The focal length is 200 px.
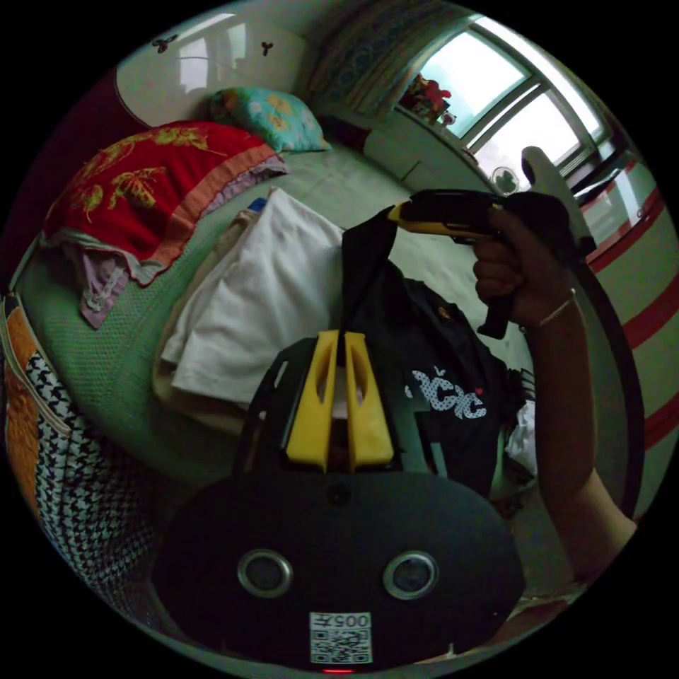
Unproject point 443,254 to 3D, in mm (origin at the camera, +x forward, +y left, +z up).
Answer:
(976, -577, 512)

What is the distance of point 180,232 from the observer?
29.4 centimetres

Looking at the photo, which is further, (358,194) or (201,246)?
(358,194)

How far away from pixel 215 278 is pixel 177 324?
3.30 inches

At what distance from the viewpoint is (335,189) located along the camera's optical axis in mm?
705

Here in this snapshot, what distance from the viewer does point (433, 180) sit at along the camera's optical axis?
130.6 cm

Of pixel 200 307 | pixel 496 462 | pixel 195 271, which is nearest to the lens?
pixel 200 307

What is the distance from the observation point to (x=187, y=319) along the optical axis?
0.723ft

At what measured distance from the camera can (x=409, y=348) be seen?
49.6 cm

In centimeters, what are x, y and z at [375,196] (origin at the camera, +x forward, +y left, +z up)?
(87.0, -17.7, 78.2)

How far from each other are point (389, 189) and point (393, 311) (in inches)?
43.92

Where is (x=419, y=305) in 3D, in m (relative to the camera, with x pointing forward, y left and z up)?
(0.538, -0.220, 0.111)

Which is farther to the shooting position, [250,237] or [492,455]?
[492,455]

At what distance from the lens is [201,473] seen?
23.2 centimetres

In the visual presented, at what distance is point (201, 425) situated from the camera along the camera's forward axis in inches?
9.51

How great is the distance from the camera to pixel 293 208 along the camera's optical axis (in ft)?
1.07

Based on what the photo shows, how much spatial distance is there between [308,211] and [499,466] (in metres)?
1.02

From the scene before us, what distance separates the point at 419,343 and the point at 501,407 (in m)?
0.51

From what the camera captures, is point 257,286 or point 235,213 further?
point 235,213

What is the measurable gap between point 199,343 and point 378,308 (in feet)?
1.09

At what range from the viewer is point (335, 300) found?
1.103 ft

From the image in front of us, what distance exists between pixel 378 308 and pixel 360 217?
0.49 m

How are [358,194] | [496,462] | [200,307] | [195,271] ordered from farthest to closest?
[358,194] > [496,462] > [195,271] > [200,307]
